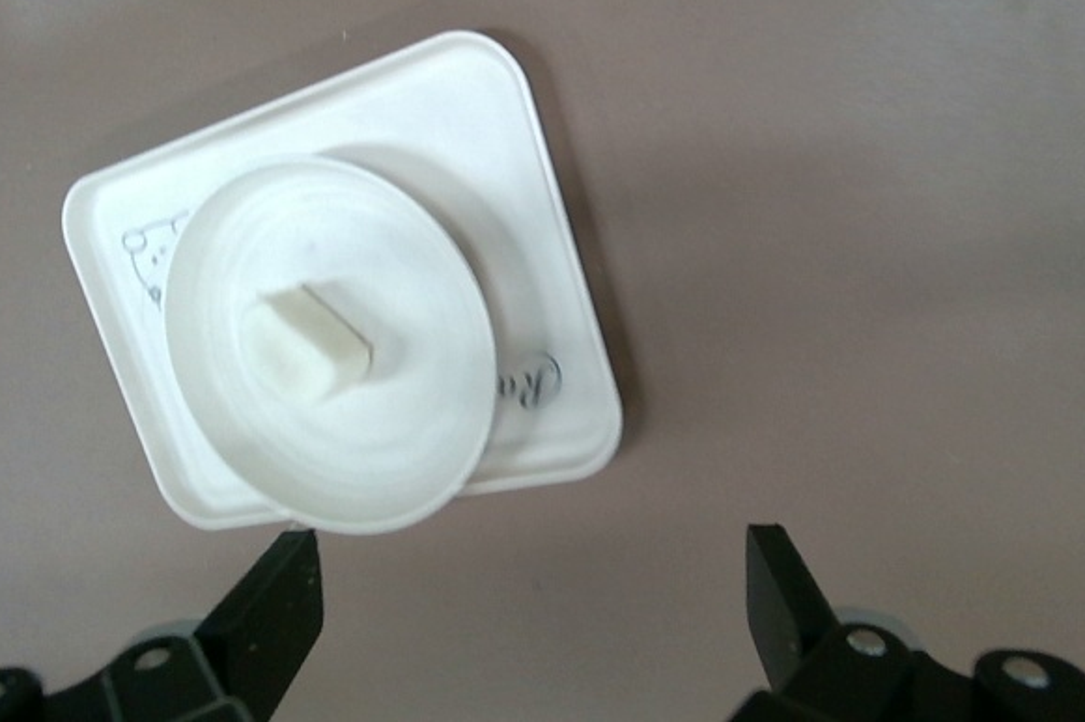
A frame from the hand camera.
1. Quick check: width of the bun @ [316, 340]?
6.0 centimetres
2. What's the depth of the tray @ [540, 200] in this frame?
34.7 centimetres
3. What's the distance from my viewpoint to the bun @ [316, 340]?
35.6 centimetres
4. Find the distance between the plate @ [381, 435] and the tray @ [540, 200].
16.4 centimetres
